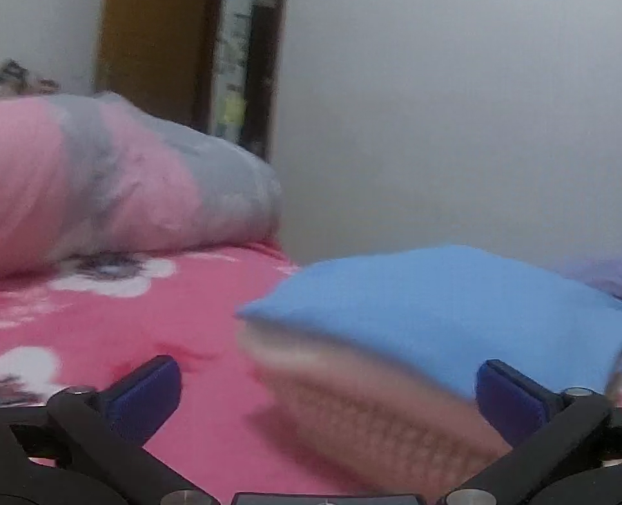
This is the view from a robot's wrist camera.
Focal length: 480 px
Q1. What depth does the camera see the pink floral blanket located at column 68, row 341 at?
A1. 0.545 metres

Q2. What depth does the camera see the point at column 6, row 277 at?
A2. 0.662 metres

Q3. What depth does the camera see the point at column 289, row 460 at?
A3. 0.408 metres

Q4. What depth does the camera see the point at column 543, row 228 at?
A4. 1.238 metres

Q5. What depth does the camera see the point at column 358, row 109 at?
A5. 1.698 metres

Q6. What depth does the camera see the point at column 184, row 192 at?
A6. 0.893 metres

